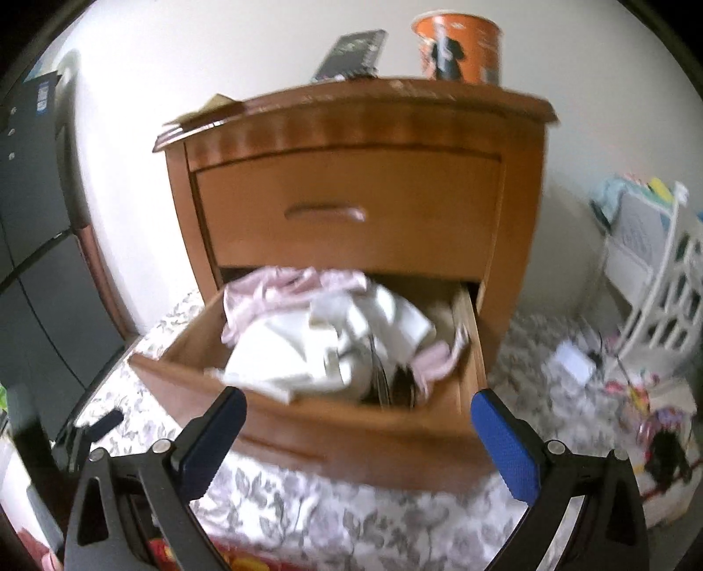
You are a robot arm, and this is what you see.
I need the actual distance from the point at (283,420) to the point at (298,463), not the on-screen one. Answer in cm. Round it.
~10 cm
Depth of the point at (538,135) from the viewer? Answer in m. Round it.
Somewhere near 0.18 m.
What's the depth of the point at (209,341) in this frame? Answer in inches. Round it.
The camera is 14 in from the point at (209,341).
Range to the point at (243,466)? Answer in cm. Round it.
The depth is 36 cm.
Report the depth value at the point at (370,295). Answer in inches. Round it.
13 in or so.
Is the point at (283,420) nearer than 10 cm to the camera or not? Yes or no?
No.
